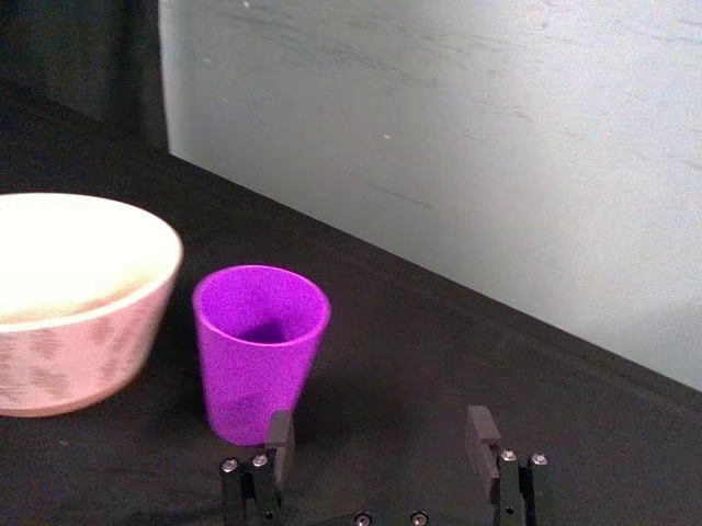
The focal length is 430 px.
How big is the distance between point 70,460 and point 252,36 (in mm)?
760

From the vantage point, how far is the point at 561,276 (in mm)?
676

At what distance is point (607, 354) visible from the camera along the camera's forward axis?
38.2 centimetres

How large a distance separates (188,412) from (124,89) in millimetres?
768

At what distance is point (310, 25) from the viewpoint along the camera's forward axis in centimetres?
71.7

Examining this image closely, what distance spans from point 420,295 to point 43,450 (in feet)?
0.975

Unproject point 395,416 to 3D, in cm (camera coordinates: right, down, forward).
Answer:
(3.0, 10.2, 28.5)

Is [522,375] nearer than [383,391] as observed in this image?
No

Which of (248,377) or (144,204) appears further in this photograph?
(144,204)

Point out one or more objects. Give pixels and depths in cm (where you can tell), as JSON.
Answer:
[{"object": "bowl", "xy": [165, 248], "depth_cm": 26.1}, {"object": "cup", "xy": [261, 340]}]

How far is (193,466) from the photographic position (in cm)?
22.4

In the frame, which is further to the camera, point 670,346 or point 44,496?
point 670,346

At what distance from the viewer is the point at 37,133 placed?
53.4 cm

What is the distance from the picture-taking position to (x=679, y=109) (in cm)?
53.2

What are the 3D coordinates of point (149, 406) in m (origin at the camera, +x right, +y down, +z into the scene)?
(-0.115, 0.082, 0.247)

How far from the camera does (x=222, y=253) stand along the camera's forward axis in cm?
39.5

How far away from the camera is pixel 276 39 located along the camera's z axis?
75.4 centimetres

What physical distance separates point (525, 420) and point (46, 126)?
64.9 cm
